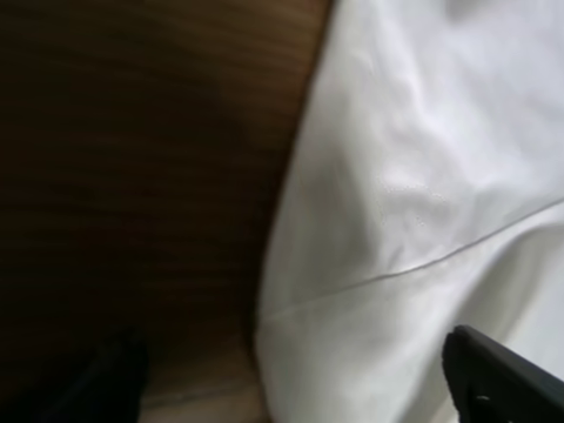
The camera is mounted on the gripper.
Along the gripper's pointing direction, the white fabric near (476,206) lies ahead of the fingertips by 0.08 meters.
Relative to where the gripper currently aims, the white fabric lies 0.08 meters to the right and 0.00 meters up.
